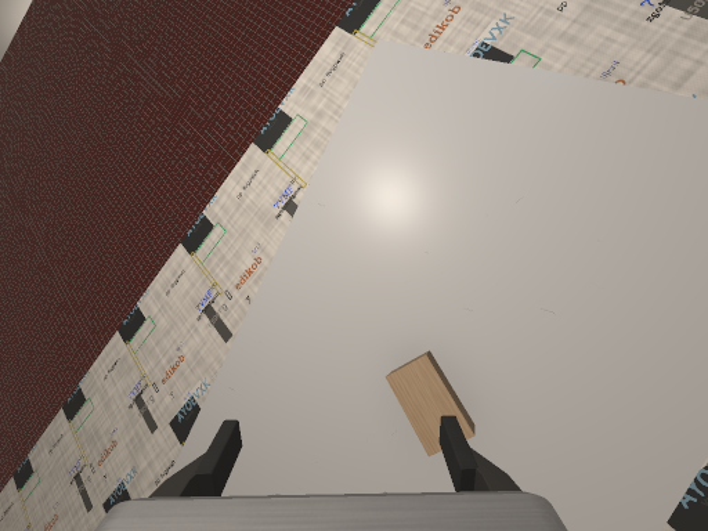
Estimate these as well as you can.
deeper object, the spot at pixel (567, 194) vs the spot at pixel (132, 412) = the spot at pixel (132, 412)
camera-nearest of the spot at pixel (231, 130) and the block located at (427, 400) = the block located at (427, 400)
the spot at pixel (591, 448) camera distance = 0.216 m
estimated depth of the spot at pixel (223, 57) = 1.701 m
the block located at (427, 400) to the spot at pixel (231, 130) dist = 1.771 m
range to the spot at pixel (531, 466) = 0.228 m
Euclidean the spot at pixel (591, 448)–the spot at pixel (531, 466) = 0.044 m
depth of the spot at pixel (122, 237) = 1.856 m
